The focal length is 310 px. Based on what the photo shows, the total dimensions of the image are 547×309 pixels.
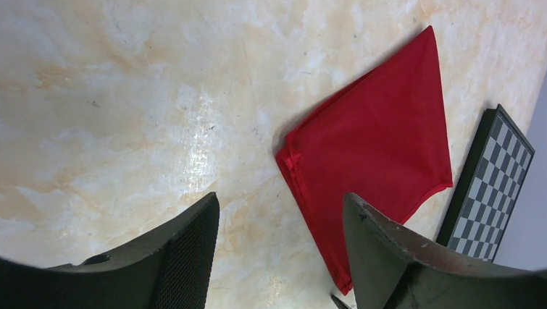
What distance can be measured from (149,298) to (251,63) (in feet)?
0.624

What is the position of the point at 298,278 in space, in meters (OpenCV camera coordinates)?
(0.027, 0.130, 0.325)

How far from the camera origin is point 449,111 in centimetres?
44.0

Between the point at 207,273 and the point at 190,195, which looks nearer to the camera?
the point at 207,273

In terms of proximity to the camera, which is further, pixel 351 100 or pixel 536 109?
pixel 536 109

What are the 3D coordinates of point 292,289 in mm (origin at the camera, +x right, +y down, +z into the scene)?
(20, 141, 323)

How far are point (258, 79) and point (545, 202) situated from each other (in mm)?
812

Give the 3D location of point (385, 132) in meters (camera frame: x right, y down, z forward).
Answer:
(0.126, -0.025, 0.348)

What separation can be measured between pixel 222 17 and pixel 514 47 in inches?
22.17

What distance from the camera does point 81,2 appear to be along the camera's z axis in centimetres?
16.5

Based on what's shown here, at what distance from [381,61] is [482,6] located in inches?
9.28

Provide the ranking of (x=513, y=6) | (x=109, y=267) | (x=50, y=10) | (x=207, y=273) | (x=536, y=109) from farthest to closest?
(x=536, y=109) → (x=513, y=6) → (x=50, y=10) → (x=207, y=273) → (x=109, y=267)

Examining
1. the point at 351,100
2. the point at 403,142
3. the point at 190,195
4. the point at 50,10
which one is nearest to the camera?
the point at 50,10

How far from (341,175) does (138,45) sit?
0.220 metres

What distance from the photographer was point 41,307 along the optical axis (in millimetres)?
45

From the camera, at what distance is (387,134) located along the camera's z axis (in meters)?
0.352

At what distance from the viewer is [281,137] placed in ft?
0.876

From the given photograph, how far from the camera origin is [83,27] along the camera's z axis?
16.8 cm

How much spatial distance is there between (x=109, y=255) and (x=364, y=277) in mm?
82

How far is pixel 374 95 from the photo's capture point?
0.319 metres

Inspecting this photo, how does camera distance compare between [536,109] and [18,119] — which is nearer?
[18,119]

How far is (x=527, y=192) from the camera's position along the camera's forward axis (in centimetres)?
72.9

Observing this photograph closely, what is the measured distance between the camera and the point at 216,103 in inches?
8.81
